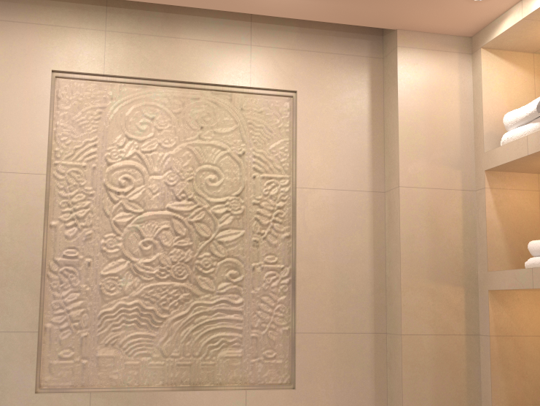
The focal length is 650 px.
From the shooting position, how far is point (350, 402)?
110 inches

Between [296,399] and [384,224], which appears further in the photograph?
[384,224]

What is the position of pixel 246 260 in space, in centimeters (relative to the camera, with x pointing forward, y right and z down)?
(282, -10, 25)

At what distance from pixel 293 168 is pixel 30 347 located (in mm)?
1342

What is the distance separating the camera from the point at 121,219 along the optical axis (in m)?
2.72

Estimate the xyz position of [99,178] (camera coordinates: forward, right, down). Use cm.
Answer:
(272, -72, -10)

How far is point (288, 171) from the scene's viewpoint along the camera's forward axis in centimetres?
293

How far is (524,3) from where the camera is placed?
2.67 meters

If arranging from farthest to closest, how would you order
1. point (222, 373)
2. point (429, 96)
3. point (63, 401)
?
point (429, 96), point (222, 373), point (63, 401)

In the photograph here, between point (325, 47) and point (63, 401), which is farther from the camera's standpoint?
point (325, 47)

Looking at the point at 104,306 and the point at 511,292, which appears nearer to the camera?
the point at 104,306

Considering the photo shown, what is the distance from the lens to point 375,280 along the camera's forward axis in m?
2.92

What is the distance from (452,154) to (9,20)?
2.00 m

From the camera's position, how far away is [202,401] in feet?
8.72

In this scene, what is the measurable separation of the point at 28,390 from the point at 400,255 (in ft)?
5.35

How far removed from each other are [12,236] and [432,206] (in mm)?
1786

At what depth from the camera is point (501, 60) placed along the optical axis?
2981mm

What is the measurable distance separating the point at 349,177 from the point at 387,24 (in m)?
0.69

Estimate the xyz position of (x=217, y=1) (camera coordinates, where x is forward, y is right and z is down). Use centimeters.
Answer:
(270, -22, -83)

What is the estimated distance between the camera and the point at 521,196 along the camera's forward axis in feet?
9.52

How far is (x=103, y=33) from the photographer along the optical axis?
2.79 m

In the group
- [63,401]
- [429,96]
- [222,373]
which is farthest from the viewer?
[429,96]

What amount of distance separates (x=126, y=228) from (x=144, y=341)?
0.48 metres
